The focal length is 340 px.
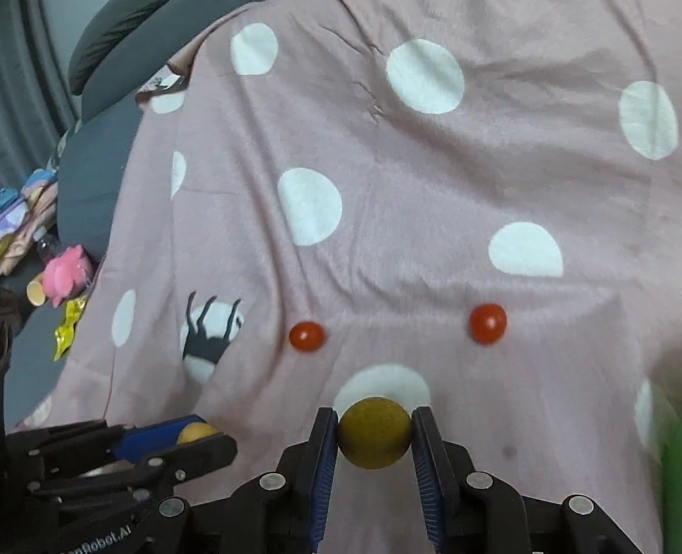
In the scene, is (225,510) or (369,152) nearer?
(225,510)

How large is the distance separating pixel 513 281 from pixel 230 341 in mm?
234

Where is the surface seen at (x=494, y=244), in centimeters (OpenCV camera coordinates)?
(12.8, -3.1, 26.7)

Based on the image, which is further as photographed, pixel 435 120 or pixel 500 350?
pixel 435 120

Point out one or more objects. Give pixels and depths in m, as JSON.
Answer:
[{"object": "pink spotted cloth", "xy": [432, 182], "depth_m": 0.290}]

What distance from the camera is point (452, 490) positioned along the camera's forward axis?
2.65 inches

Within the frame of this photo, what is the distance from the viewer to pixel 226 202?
0.311m

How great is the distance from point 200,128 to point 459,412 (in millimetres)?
367

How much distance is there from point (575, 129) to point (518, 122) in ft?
0.162

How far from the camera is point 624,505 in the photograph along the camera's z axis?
9.3 cm

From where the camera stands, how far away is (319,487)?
0.248 feet

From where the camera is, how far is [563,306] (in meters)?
0.209

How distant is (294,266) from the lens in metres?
0.296

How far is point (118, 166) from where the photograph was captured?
1.507 feet

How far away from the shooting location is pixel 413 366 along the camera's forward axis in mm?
235

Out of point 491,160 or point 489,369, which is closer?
point 489,369

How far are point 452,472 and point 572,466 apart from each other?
12.1cm

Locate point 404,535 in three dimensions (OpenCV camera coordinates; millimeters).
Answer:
(32, 137, 142)
